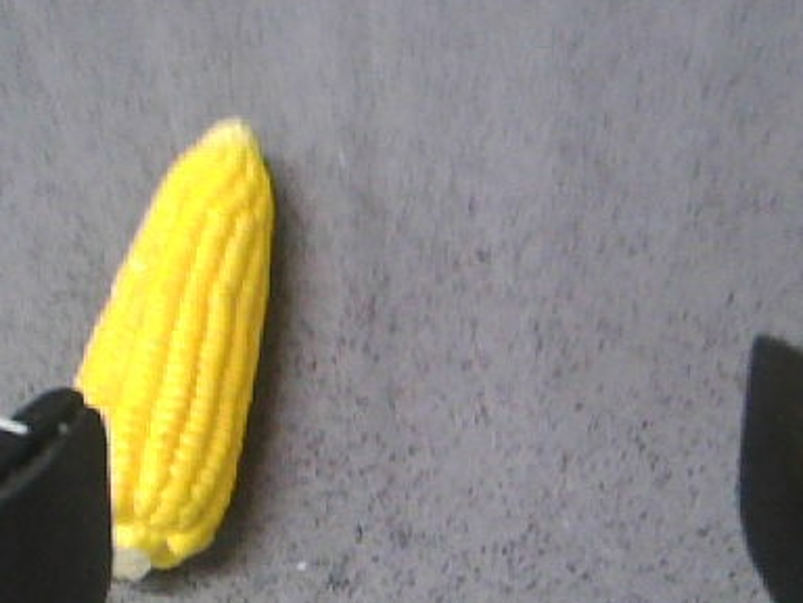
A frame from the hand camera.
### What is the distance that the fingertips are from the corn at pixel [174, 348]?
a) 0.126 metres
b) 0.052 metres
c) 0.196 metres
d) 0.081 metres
c

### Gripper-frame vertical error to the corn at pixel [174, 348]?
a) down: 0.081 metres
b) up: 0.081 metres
a

